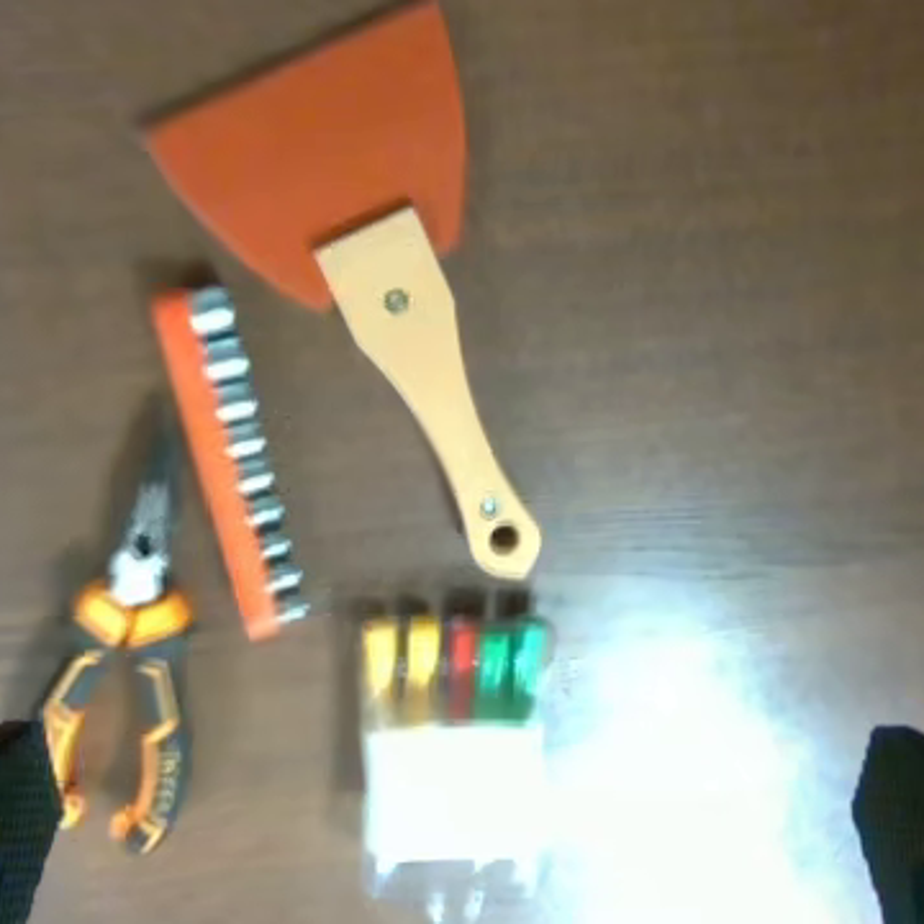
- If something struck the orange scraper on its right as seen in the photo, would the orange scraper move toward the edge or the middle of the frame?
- The edge
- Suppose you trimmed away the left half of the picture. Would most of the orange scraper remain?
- No
